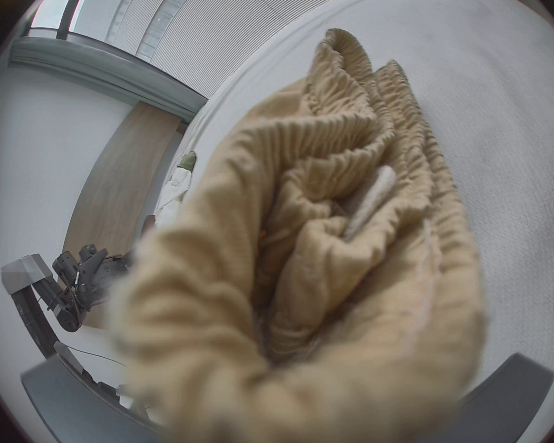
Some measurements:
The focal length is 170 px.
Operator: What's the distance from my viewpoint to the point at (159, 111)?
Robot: 0.991 meters
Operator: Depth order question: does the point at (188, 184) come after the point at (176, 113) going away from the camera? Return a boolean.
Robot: false
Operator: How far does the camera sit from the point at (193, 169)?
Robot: 0.449 meters
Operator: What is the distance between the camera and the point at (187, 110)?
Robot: 1.058 meters
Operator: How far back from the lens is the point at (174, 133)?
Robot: 1.095 meters
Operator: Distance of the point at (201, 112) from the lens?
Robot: 0.977 meters
